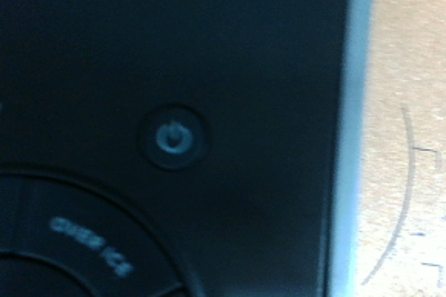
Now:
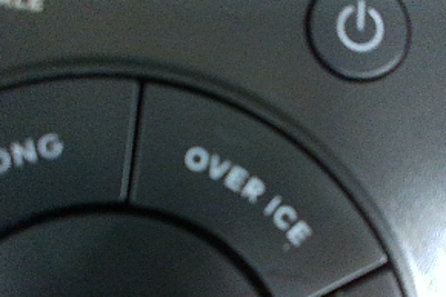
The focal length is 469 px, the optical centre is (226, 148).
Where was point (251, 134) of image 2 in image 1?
[96, 207]
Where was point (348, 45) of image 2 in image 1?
[164, 148]
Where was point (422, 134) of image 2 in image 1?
[211, 205]
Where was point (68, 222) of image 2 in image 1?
out of view
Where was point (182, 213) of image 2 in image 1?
[48, 257]
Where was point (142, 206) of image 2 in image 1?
[23, 253]
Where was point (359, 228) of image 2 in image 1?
[164, 266]
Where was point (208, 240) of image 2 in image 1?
[64, 274]
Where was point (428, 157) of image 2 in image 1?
[215, 220]
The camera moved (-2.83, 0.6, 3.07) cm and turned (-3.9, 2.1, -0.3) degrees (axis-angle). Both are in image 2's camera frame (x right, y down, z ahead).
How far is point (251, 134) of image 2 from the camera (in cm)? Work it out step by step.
In image 1: (96, 207)
Lens distortion: small
Corrected for the turn = (96, 207) rotated by (3.9, -2.1, 0.3) degrees = (78, 175)
Disparity in x = 78 - 251 = -173 px
Pixels from centre = 78 - 226 = -148 px
Depth = (focal length × move right - pixels from centre × move ahead) / disparity = (469 × (-2.83) - (-148) × 3.07) / (-173) = (-1327.27 - (-454.36)) / (-173) = -872.91 / (-173) = 5.0 cm
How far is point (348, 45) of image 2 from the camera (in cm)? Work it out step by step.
In image 1: (164, 148)
Lens distortion: small
Corrected for the turn = (164, 148) rotated by (3.9, -2.1, 0.3) degrees = (146, 116)
Disparity in x = 146 - 348 = -202 px
Pixels from centre = 146 - 226 = -80 px
Depth = (focal length × move right - pixels from centre × move ahead) / disparity = (469 × (-2.83) - (-80) × 3.07) / (-202) = (-1327.27 - (-245.6)) / (-202) = -1081.67 / (-202) = 5.4 cm
